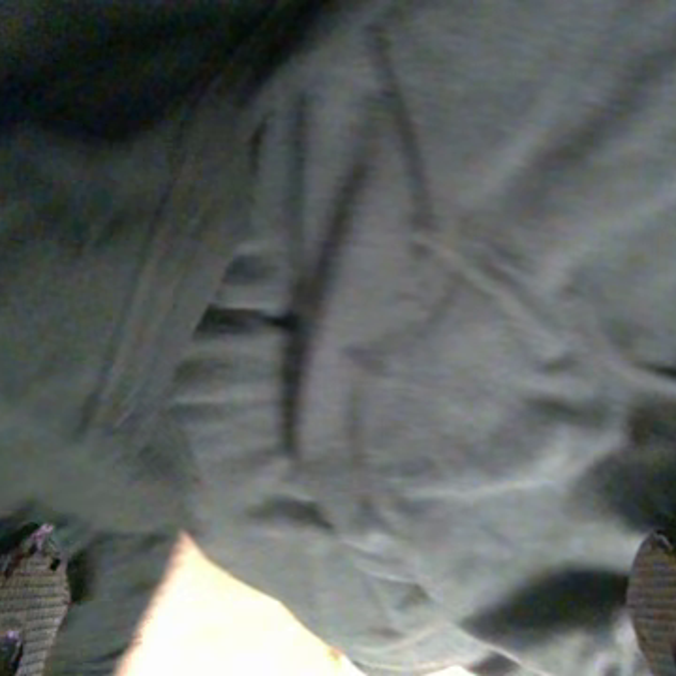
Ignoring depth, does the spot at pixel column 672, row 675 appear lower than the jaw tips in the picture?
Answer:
yes
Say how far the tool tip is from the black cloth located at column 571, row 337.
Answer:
158 millimeters
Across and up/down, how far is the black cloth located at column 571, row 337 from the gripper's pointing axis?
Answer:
right 82 millimeters; down 23 millimeters
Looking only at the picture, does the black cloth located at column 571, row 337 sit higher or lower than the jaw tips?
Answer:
higher
